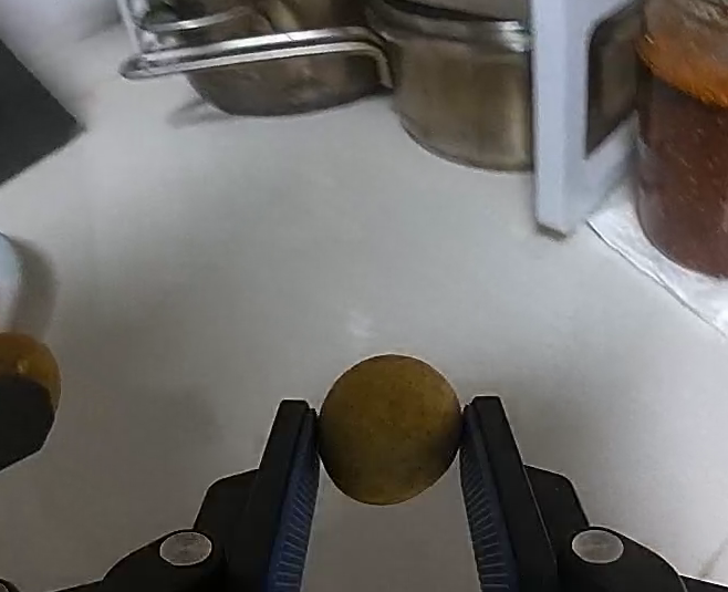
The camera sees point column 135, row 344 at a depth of 32.4 centimeters.
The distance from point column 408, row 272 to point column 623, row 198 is 12.3 centimeters.
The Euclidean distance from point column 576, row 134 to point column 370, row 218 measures 12.8 centimeters.
